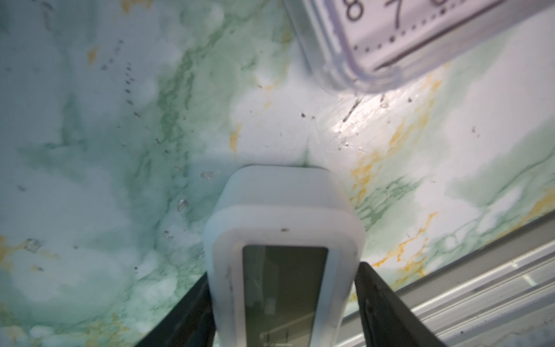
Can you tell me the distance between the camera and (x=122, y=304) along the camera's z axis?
111 millimetres

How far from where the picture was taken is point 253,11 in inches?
2.40

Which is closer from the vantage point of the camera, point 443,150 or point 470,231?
point 443,150

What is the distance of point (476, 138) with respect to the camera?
85mm

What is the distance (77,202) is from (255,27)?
0.100m

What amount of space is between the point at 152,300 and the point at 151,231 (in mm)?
49

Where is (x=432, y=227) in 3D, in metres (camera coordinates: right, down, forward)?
(0.080, 0.033, 0.106)

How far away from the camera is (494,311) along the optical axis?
147mm

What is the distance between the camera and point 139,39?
2.43 inches

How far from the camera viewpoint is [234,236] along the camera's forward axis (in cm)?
6.2

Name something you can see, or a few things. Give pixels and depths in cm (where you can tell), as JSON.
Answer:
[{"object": "small square clear-cased clock", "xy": [405, 38]}, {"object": "metal rail", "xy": [480, 285], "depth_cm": 13.3}, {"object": "white digital alarm clock", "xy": [282, 204]}]

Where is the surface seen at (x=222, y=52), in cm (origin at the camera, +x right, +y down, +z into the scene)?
(-2.1, -3.5, 6.5)

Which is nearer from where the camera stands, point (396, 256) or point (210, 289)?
point (210, 289)

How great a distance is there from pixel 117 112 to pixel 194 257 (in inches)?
2.82

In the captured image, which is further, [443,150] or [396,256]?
[396,256]

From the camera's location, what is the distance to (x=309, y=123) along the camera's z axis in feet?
0.252

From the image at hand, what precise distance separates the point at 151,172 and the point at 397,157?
10.5 cm

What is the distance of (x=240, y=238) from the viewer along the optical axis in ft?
0.207
